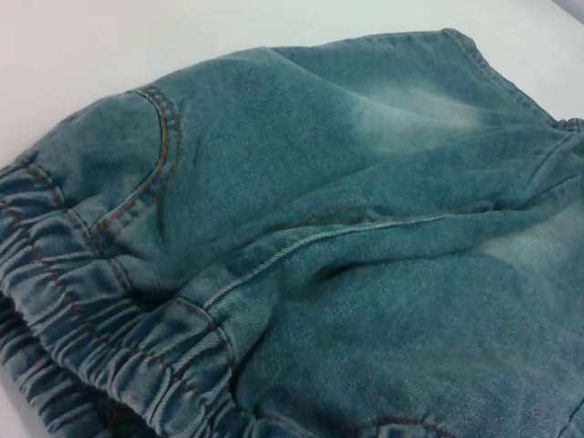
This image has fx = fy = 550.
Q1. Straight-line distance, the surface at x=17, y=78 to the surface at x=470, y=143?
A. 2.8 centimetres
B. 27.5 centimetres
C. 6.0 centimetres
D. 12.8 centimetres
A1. B

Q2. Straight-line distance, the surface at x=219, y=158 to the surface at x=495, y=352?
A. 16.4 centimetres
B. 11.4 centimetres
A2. A

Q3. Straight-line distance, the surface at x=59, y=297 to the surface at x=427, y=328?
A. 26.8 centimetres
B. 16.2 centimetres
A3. B

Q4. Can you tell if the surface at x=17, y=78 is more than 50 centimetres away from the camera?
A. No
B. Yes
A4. A

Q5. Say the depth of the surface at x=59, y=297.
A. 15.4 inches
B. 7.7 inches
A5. B

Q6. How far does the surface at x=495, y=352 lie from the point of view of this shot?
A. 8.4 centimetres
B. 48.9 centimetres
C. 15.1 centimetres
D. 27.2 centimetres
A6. D

